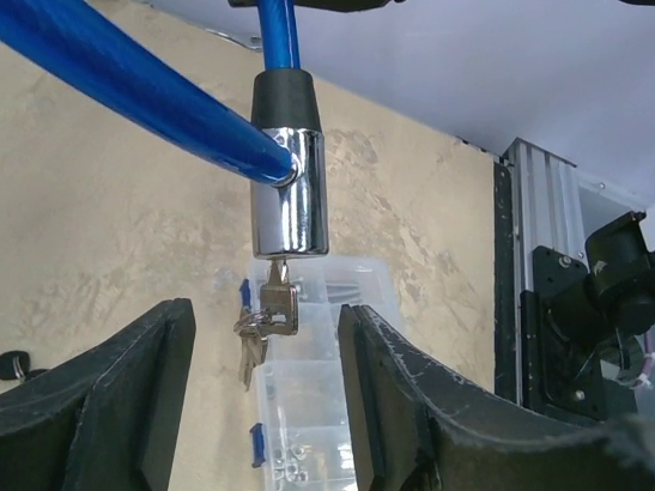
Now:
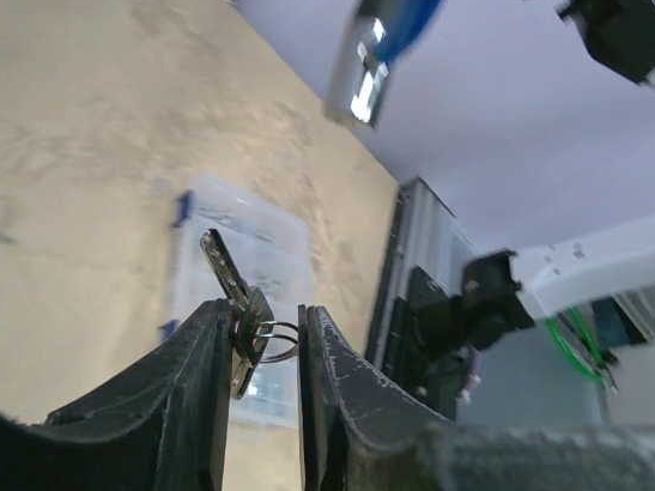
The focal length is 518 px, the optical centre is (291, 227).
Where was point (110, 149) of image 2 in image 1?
[168, 259]
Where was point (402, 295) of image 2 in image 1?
[529, 286]
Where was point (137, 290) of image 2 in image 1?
[224, 392]
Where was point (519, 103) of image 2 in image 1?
[605, 20]
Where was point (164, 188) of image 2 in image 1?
[229, 276]
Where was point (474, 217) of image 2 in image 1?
[601, 158]
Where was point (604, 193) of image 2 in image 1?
out of view
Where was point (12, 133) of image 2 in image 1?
[76, 284]
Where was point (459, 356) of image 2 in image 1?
[615, 343]
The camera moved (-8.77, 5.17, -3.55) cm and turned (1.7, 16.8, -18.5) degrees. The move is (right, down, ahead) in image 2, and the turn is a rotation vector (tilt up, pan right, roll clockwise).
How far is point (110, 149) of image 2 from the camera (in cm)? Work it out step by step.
Match in image 1: (168, 259)
Lens distortion: small
Corrected for the turn = (168, 259) rotated by (-1.7, -16.8, 18.5) degrees = (-15, 207)
Shift in x = -15 - 110 = -125 px
Pixels from centre = -15 - 291 = -306 px
Depth = (focal length · move right - pixels from centre · move ahead) / shift = (518 · (-8.77) - (-306) · (-3.55)) / (-125) = (-4542.86 - 1086.3) / (-125) = -5629.16 / (-125) = 45.0 cm
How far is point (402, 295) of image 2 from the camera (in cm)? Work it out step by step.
Match in image 1: (529, 286)
Lens distortion: small
Corrected for the turn = (529, 286) rotated by (-1.7, -16.8, 18.5) degrees = (336, 340)
Shift in x = 336 - 402 = -66 px
Pixels from centre = 336 - 291 = 45 px
Depth = (focal length · move right - pixels from centre · move ahead) / shift = (518 · (-8.77) - 45 · (-3.55)) / (-66) = (-4542.86 - (-159.75)) / (-66) = -4383.11 / (-66) = 66.4 cm
